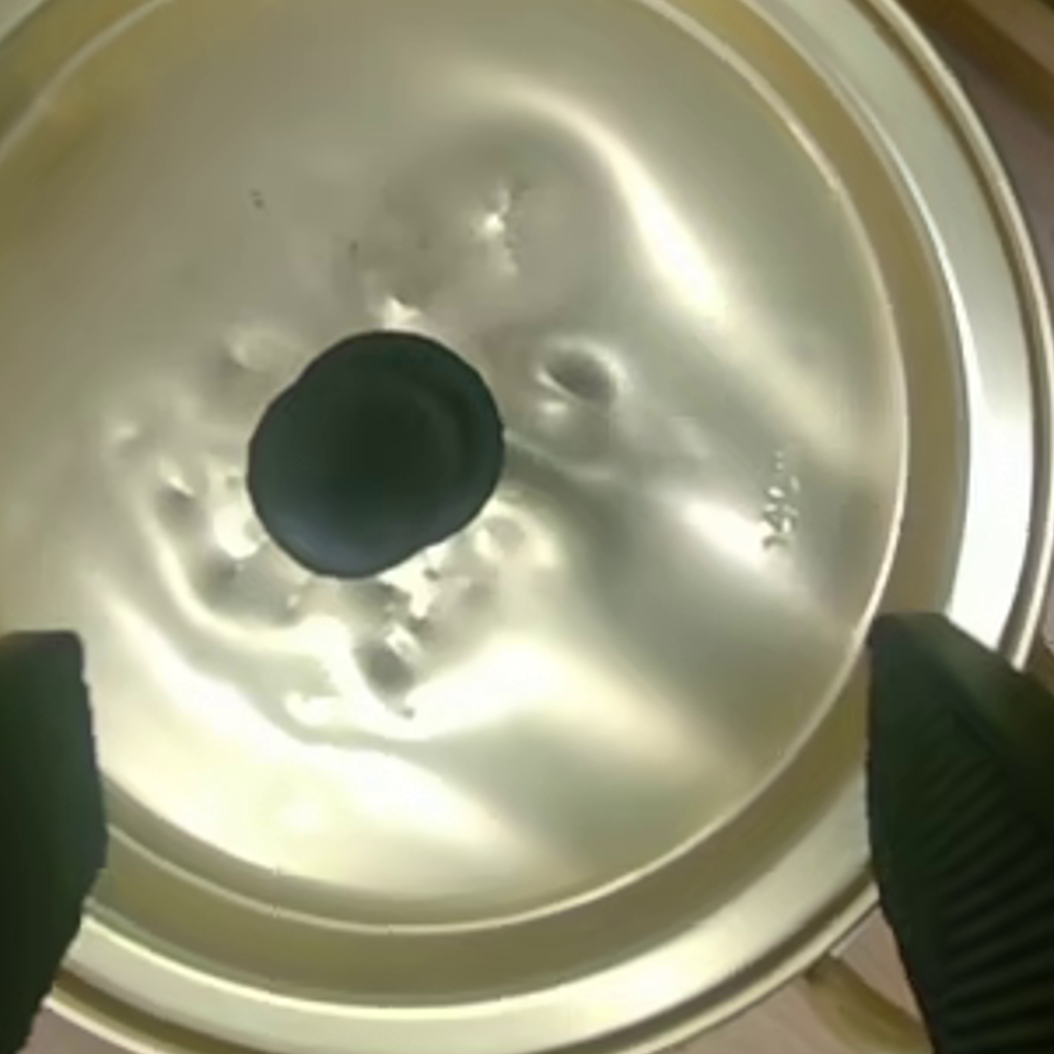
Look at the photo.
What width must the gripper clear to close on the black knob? The black knob has a width of 1.2 inches.
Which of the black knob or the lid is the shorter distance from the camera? Depth-wise, of the black knob and the lid, the nearer is the black knob.
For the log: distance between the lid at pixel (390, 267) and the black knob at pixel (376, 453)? The straight-line distance between the lid at pixel (390, 267) and the black knob at pixel (376, 453) is 1.3 inches.
